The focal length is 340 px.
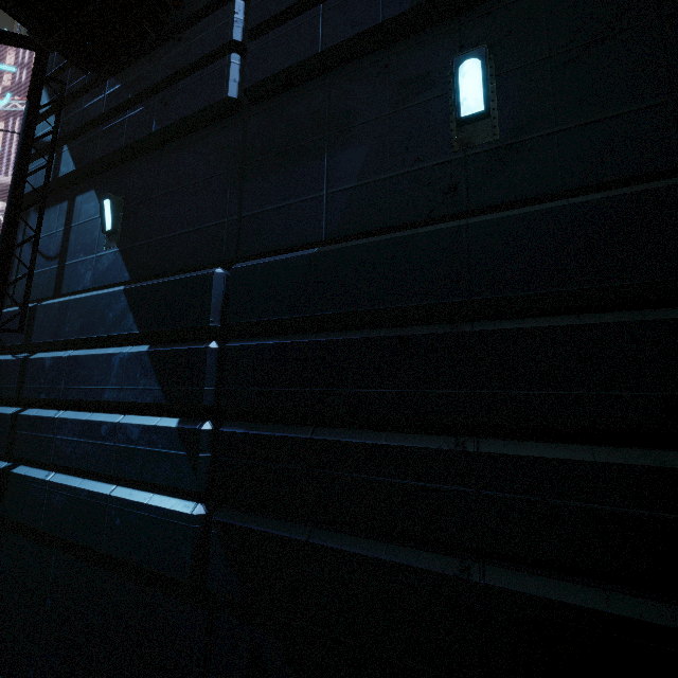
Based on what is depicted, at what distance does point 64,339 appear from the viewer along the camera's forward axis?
5480 millimetres

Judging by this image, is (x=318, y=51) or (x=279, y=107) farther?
(x=279, y=107)

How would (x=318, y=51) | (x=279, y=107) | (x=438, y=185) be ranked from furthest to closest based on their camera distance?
(x=279, y=107)
(x=318, y=51)
(x=438, y=185)

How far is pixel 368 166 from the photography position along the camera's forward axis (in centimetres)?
371

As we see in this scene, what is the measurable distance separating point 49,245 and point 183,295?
4.50 m

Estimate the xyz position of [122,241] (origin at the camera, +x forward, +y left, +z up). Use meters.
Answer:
(5.57, 3.56, 1.61)

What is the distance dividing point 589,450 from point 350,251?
100 inches

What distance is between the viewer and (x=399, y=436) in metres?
2.96

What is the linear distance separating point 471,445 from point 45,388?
21.2 ft

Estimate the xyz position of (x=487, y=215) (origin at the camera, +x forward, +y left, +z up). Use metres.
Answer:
(2.93, -1.29, 1.07)

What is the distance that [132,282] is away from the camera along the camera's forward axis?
542 centimetres

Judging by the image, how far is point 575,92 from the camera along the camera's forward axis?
115 inches

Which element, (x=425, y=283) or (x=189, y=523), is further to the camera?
(x=189, y=523)

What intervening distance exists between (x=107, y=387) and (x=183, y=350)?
1.55m

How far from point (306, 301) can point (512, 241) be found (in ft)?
6.41

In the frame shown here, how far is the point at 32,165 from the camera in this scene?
706 cm

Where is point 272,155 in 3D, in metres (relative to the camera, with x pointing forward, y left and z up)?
(4.37, 0.85, 2.37)

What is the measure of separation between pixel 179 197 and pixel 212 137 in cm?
100

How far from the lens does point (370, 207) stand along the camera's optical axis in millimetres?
3623

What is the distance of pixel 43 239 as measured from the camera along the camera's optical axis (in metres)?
6.78

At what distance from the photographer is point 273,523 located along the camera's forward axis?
337 centimetres

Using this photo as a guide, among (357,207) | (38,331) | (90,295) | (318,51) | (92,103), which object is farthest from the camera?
(92,103)

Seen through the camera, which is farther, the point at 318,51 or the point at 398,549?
the point at 318,51
